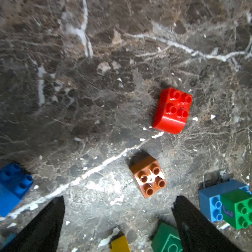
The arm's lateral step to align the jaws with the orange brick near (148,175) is 36 millimetres right.
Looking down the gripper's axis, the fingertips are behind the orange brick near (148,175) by 57 millimetres.
